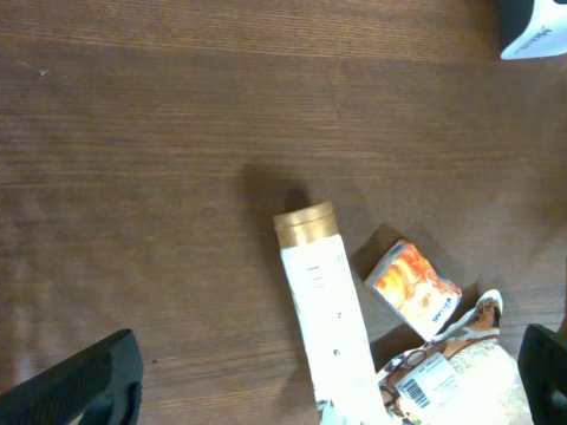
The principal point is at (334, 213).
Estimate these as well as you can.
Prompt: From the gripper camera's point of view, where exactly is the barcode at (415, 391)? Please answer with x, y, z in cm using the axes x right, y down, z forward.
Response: (6.8, 14.9, 31.9)

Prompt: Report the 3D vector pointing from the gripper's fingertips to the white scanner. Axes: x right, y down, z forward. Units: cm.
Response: (18.1, -18.9, 22.2)

